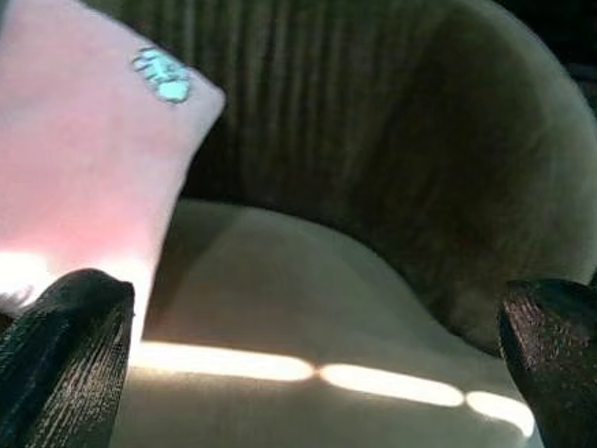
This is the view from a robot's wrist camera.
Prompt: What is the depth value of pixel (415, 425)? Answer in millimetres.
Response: 563

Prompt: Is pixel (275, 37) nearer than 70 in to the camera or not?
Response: yes

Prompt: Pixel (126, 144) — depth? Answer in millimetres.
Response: 568

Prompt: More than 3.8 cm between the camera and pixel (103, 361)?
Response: yes

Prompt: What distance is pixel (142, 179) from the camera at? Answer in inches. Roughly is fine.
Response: 23

